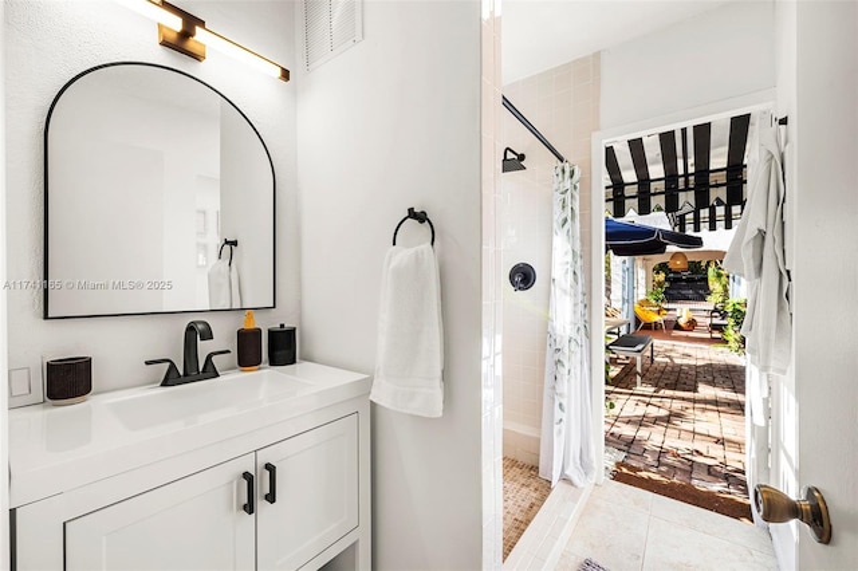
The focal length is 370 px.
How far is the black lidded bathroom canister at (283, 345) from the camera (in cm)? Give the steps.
Opposite edges: (282, 323), (282, 366)
Physical size ≈ 18.3 cm
Size in pixels = 366 − 323 = 43 px
Distance from the camera = focal length × physical size ÷ size in pixels = 370 × 18.3 ÷ 43 = 157.5 cm
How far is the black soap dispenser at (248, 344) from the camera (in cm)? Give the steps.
Opposite edges: (250, 310), (249, 371)
Physical size ≈ 24.9 cm
Size in pixels = √((250 − 249)² + (371 − 310)²) = 61 px
Distance from the camera = focal length × physical size ÷ size in pixels = 370 × 24.9 ÷ 61 = 151.0 cm
